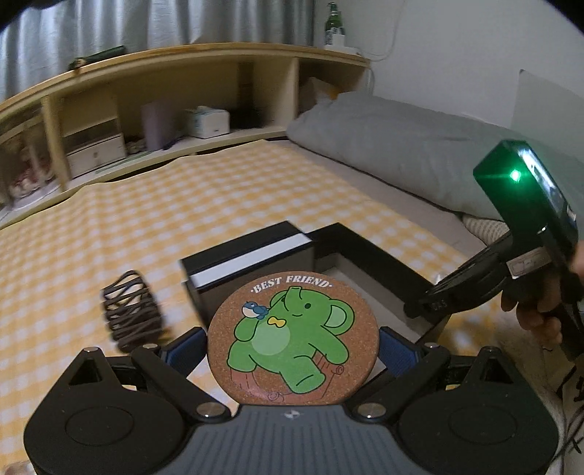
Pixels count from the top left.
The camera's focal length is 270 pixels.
- Which one's nearer, the surface at (343, 75) or the surface at (360, 285)? Answer in a sentence.
- The surface at (360, 285) is closest.
- Can you tell me which is farther away, the surface at (313, 388) or the surface at (354, 247)? Tell me briefly.
- Farther: the surface at (354, 247)
- How far is the surface at (313, 388) to the surface at (354, 247)? Use cm. Tell me briefly.
- roughly 22.4 centimetres
- Please report the distance between the lens and the surface at (416, 370). Use cm. Tell me briefly.
- About 7.7 centimetres from the camera.
